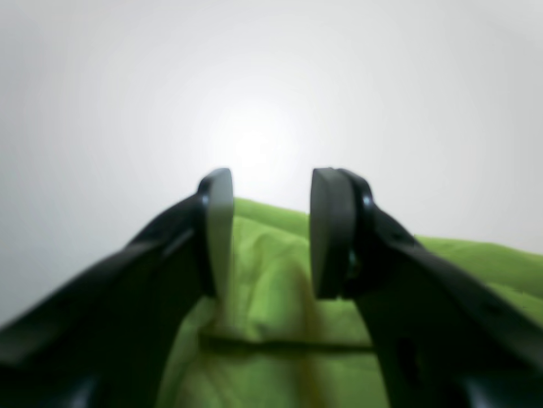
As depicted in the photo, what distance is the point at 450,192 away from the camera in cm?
19.0

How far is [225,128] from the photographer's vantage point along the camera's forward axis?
0.193 meters

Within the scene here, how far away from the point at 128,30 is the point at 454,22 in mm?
244

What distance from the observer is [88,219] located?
17.0 centimetres

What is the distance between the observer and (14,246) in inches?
6.43

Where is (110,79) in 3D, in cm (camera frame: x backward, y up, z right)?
(-20.2, 8.1, -10.5)

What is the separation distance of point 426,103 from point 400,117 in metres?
0.024

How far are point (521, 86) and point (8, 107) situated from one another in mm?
352

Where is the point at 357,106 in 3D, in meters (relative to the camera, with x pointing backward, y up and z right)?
(-0.207, 0.066, 0.058)

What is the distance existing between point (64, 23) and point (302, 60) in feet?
0.563

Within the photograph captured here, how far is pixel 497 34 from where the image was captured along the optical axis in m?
0.235

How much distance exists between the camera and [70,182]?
6.97 inches

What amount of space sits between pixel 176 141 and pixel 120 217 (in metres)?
0.055

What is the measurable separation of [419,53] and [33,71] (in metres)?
0.268

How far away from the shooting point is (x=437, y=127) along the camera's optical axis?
0.207 m

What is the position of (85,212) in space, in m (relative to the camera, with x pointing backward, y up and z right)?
(-0.171, -0.005, -0.103)

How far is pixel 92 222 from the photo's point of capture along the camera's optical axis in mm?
169

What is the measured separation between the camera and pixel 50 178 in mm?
178
